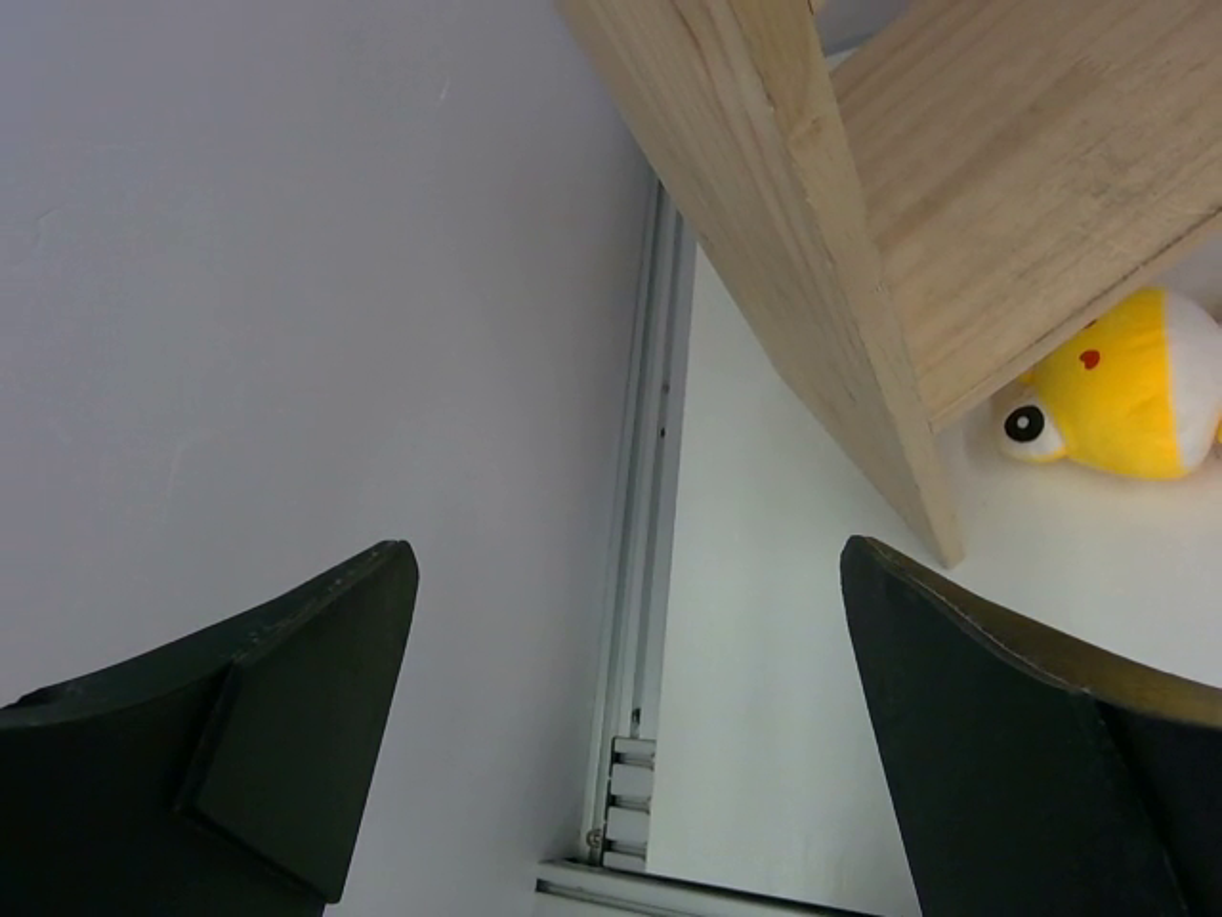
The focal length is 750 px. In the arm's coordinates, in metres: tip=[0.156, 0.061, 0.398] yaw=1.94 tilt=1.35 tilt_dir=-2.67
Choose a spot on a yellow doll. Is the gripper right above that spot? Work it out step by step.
Yellow doll: pixel (1127, 400)
Spot straight below the gripper: (906, 739)
Gap right in the image ≈ 0.152 m
Gap up in the image ≈ 0.160 m
Image right, in the arm's axes = (cos(yaw), sin(yaw)) = (cos(1.94), sin(1.94)) = (-0.361, 0.933)
Image up, in the arm's axes = (-sin(yaw), cos(yaw)) = (-0.933, -0.361)
Move = gap right × image right + gap up × image up = 0.152 × (-0.361, 0.933) + 0.160 × (-0.933, -0.361) = (-0.204, 0.084) m
Goal = tip + move = (0.156, 0.061) + (-0.204, 0.084) = (-0.048, 0.145) m
Length of the move = √((-0.204)² + 0.084²) = 0.221 m
Lined up (within 0.02 m)? 0.221 ≥ 0.02, so no
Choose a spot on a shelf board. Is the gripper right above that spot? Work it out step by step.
Shelf board: pixel (1037, 138)
Spot straight below the gripper: (906, 739)
Gap right in the image ≈ 0.124 m
Gap up in the image ≈ 0.229 m
Image right, in the arm's axes = (cos(yaw), sin(yaw)) = (cos(1.94), sin(1.94)) = (-0.361, 0.933)
Image up, in the arm's axes = (-sin(yaw), cos(yaw)) = (-0.933, -0.361)
Move = gap right × image right + gap up × image up = 0.124 × (-0.361, 0.933) + 0.229 × (-0.933, -0.361) = (-0.258, 0.033) m
Goal = tip + move = (0.156, 0.061) + (-0.258, 0.033) = (-0.102, 0.094) m
Length of the move = √((-0.258)² + 0.033²) = 0.260 m
Lined up (within 0.02 m)? 0.260 ≥ 0.02, so no
